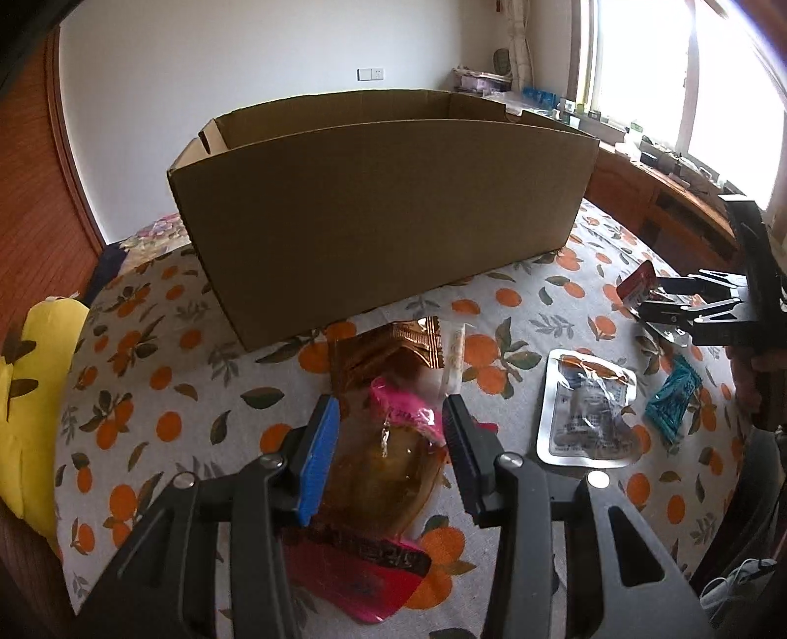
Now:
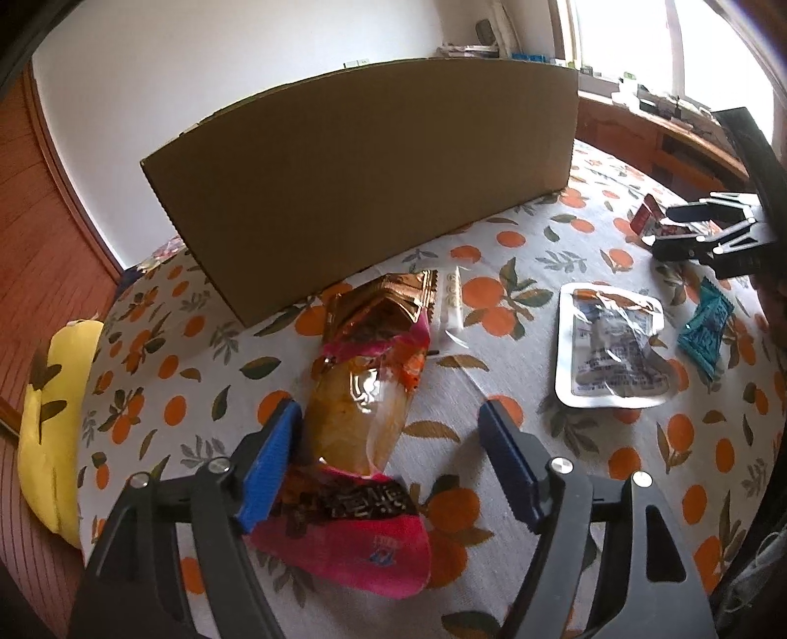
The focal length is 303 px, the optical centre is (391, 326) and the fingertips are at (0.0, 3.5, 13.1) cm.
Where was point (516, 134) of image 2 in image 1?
[531, 199]
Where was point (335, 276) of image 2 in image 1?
[342, 315]
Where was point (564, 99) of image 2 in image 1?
[578, 167]
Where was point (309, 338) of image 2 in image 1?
[313, 375]
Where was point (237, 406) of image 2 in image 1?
[238, 433]
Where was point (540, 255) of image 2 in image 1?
[534, 318]
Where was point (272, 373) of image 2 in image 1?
[276, 405]
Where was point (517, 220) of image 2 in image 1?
[515, 277]
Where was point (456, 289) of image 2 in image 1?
[460, 349]
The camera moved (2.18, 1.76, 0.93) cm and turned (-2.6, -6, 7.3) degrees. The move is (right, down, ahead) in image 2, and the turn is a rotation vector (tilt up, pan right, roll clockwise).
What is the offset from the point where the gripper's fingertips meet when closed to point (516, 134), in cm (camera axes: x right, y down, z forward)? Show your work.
Same point in image 1: (531, 199)
Lens distortion: too large to triangulate
Estimated depth: about 16.5 cm
Right of the camera: about 8.6 cm
Down from the camera: about -13.2 cm
From the fingertips = (right, down, depth) - fingertips = (8.6, -13.2, 16.5) - (0.0, 3.5, 13.1) = (8.6, -16.7, 3.4) cm
Between the fingers? no
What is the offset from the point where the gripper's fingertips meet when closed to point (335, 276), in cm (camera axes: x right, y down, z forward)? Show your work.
Same point in image 1: (342, 315)
Lens distortion: small
Without the rotation = (342, 315) rotated by (2.6, 6, -7.3) degrees = (372, 306)
Parallax in x = 372 - 335 = 37 px
Pixels from centre = 372 - 391 = -19 px
Depth = (focal length * move right - pixels from centre * move ahead) / parallax = (303 * 2.18 - (-19) * 0.93) / 37 = (660.54 - (-17.67)) / 37 = 678.21 / 37 = 18.3 cm
Right of the camera = (x - centre x) * depth / focal length = (335 - 391) * 18.3 / 303 = -3.4 cm
Down from the camera = (y - centre y) * depth / focal length = (276 - 326) * 18.3 / 303 = -3.0 cm
From the fingertips = (right, down, depth) - fingertips = (-3.4, -3.0, 18.3) - (0.0, 3.5, 13.1) = (-3.4, -6.5, 5.2) cm
Between the fingers? no
